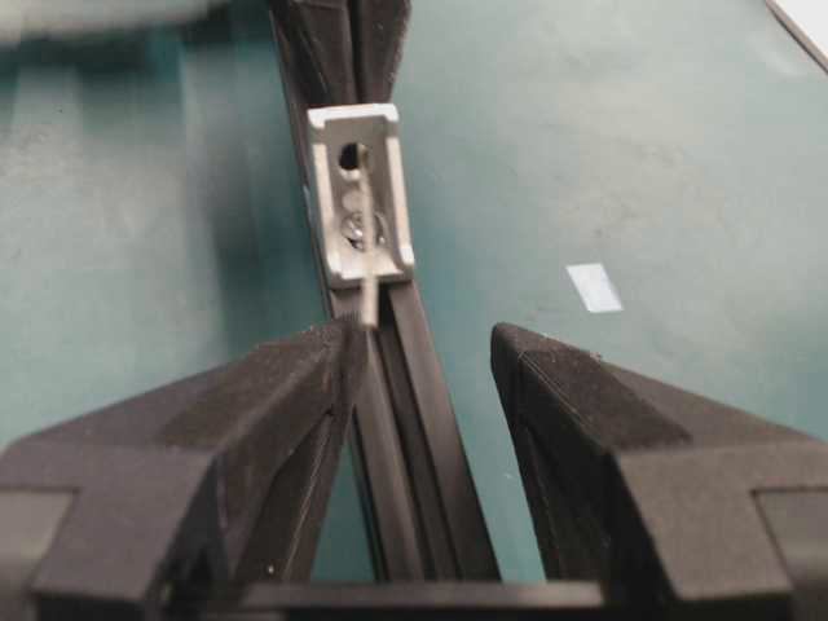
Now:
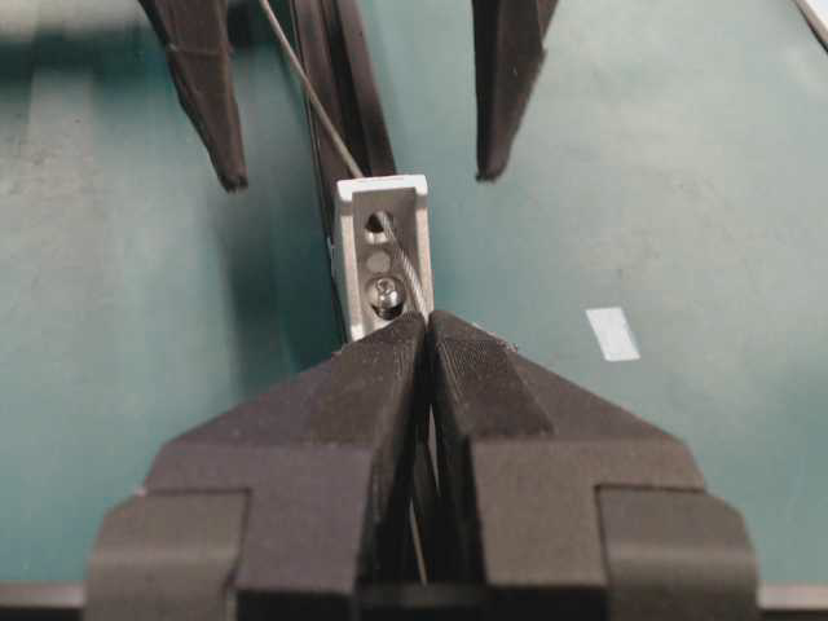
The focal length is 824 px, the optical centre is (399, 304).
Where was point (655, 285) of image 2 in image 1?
[634, 243]
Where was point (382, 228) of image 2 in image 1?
[356, 164]
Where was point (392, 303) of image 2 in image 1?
[368, 237]
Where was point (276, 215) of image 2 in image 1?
[257, 189]
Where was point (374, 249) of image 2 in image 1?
[349, 186]
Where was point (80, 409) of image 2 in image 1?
[62, 367]
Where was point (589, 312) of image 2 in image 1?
[569, 269]
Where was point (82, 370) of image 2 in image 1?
[63, 332]
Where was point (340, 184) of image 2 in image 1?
[311, 112]
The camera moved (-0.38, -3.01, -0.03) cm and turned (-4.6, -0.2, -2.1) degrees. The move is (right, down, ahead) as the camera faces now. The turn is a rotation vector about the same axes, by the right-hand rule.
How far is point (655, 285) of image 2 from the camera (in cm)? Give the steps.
Same point in image 1: (634, 243)
Lens distortion: small
Without the rotation = (634, 243) rotated by (4.6, 0.2, 2.1) degrees = (643, 185)
Parallax in y = 185 − 285 = -100 px
Pixels from centre = 185 − 304 = -119 px
Depth = (focal length × move down − pixels from centre × move ahead) ÷ parallax = (824 × (-3.01) − (-119) × (-0.03)) ÷ (-100) = (-2480.24 − 3.57) ÷ (-100) = -2483.81 ÷ (-100) = 24.8 cm
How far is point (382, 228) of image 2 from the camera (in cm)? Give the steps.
Same point in image 1: (356, 164)
Lens distortion: small
Without the rotation = (356, 164) rotated by (4.6, 0.2, 2.1) degrees = (365, 93)
Parallax in y = 93 − 228 = -135 px
Pixels from centre = 93 − 304 = -211 px
Depth = (focal length × move down − pixels from centre × move ahead) ÷ parallax = (824 × (-3.01) − (-211) × (-0.03)) ÷ (-135) = (-2480.24 − 6.33) ÷ (-135) = -2486.57 ÷ (-135) = 18.4 cm
